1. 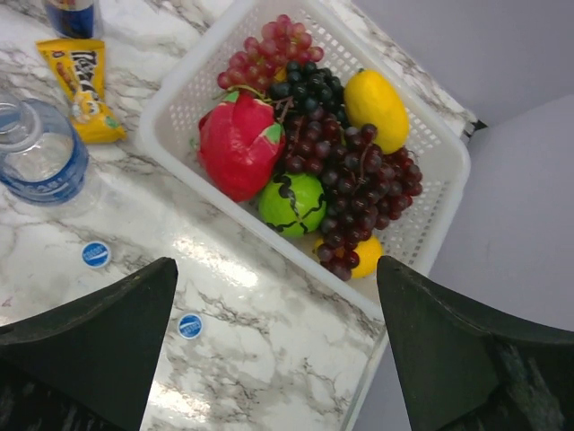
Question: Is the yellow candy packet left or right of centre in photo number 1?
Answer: left

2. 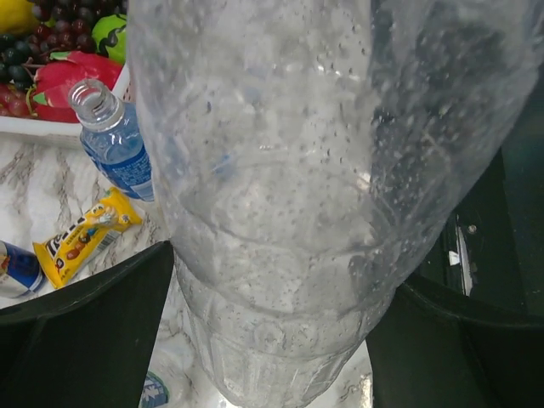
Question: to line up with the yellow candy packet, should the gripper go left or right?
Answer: left

